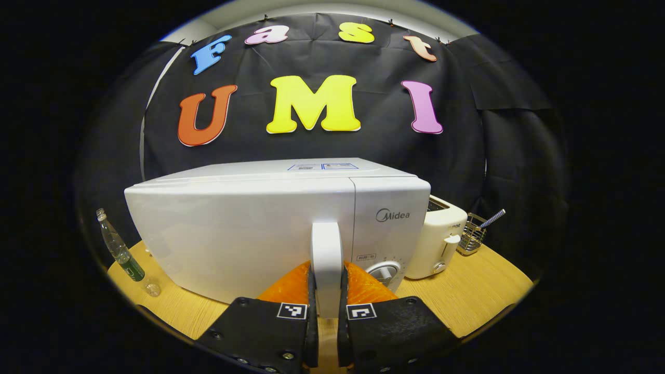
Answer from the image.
### Tell which is farther away: the dial at (383,271) or the spot at (342,267).
The dial at (383,271)

### Camera distance of the spot at (444,96)?
~48.8 centimetres

### Looking at this photo, what's the depth of the spot at (395,141)?
~56.5 centimetres

